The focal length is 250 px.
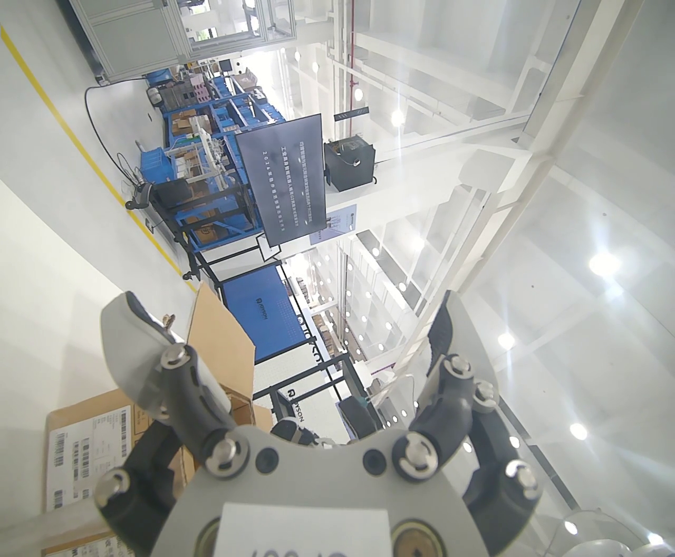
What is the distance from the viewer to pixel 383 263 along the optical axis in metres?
6.470

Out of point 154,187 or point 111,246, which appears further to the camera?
point 154,187

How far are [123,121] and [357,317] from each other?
631.5cm

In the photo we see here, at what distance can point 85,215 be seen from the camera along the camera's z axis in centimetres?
143.1

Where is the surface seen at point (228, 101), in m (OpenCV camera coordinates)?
(-1.772, -3.409, 4.591)

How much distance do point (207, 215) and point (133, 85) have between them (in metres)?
2.288

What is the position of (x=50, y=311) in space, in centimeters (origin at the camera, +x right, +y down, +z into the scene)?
(-35.7, 3.8, 30.8)

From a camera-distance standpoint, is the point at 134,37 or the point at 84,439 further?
the point at 134,37

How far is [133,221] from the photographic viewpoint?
2.037m

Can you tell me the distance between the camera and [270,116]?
440.1 centimetres

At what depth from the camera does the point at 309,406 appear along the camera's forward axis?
9.692 feet

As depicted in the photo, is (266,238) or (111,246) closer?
(111,246)

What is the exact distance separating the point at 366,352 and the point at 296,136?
246.78 inches

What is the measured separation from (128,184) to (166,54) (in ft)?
3.852

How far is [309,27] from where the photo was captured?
379.1 centimetres

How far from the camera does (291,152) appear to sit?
2.470 m

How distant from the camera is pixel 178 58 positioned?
2.072 metres
